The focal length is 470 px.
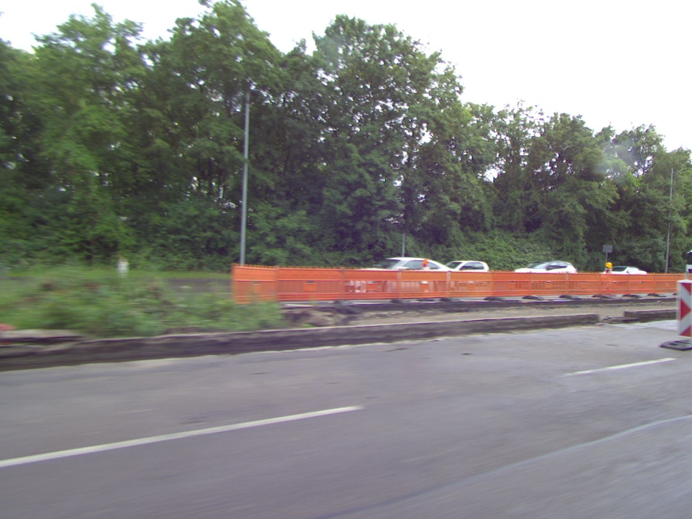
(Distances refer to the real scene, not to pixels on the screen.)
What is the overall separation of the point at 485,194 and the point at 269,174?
25.0 m

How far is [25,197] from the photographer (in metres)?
25.6

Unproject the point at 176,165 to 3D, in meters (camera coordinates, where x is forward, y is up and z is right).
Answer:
(34.48, 6.41, -12.01)

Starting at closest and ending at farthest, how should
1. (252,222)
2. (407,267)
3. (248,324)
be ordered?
(248,324)
(407,267)
(252,222)

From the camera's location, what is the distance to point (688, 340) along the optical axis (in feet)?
28.6

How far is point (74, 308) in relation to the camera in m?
7.67

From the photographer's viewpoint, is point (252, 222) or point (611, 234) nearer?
point (252, 222)

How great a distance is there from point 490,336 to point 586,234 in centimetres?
3879

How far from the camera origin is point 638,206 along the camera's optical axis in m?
41.0

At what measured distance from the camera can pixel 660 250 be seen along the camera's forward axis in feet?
143

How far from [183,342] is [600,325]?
995 cm

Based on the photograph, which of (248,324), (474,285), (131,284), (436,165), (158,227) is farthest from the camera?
(436,165)

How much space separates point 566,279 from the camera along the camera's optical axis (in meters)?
19.9

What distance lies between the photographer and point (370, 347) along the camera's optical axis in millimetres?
8495

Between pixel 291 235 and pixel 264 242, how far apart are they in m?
1.77

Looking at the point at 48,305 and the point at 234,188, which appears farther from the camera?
the point at 234,188

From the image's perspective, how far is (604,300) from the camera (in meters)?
19.2

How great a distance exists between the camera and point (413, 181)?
31779mm

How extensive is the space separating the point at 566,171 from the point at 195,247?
3169cm

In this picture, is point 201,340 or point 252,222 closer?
point 201,340

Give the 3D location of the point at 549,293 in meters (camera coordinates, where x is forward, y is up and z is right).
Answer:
(19.55, -1.39, 8.62)

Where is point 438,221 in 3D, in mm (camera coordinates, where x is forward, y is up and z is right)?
(32314, 2514, 6396)

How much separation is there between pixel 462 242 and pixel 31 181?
28425 mm
